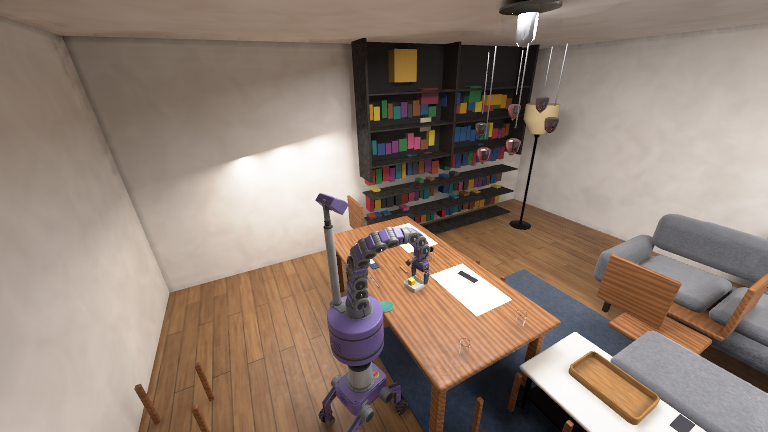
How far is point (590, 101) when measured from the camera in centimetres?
440.8

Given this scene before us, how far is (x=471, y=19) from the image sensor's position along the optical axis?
2287 millimetres

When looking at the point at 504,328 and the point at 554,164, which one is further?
the point at 554,164

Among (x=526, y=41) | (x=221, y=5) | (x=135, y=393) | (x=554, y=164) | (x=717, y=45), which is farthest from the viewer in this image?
(x=554, y=164)

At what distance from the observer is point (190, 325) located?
307.9cm

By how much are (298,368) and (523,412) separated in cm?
183.8

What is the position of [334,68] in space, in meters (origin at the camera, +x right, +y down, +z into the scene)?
(-0.598, -1.783, 3.533)

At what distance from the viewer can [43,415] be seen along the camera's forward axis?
4.508 ft

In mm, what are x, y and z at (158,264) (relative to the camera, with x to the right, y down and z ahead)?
(-2632, 566, 3411)

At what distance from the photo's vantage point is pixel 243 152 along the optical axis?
3.402 meters

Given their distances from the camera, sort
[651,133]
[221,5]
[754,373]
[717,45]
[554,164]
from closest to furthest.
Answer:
[221,5] < [754,373] < [717,45] < [651,133] < [554,164]

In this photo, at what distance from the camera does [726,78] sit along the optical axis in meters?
3.189

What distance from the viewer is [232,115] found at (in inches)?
126.74

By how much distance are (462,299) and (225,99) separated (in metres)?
3.111

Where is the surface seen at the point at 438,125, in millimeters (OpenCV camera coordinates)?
(728, -1208, 3903)

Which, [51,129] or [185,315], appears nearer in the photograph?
[51,129]

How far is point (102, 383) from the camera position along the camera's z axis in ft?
6.123

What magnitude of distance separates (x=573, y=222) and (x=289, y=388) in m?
4.951

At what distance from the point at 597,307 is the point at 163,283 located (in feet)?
16.131

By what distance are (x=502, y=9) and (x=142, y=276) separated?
3.805 metres

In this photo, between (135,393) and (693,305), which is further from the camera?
(693,305)

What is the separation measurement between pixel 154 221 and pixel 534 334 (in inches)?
151.09

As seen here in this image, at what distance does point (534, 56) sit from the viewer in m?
4.286
